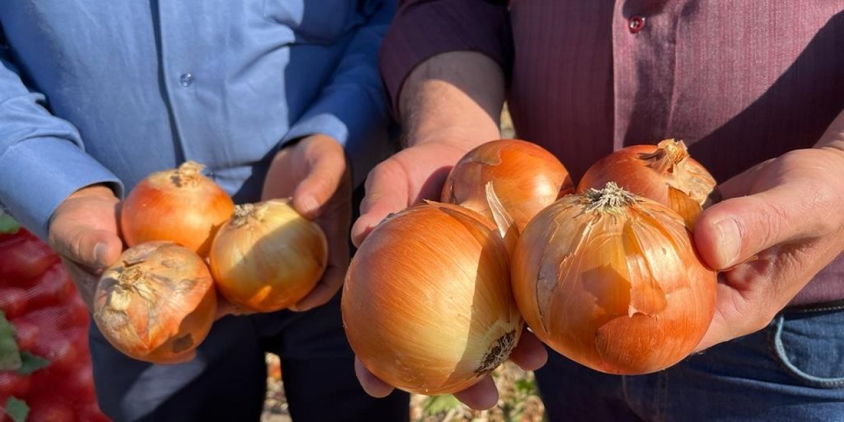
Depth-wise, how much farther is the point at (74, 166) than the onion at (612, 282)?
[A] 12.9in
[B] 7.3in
[B]

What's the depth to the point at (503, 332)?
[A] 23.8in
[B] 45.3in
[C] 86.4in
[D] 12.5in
[A]

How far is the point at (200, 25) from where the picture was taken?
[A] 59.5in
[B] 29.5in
[B]

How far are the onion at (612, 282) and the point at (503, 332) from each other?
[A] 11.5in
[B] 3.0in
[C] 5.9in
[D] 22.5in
[B]

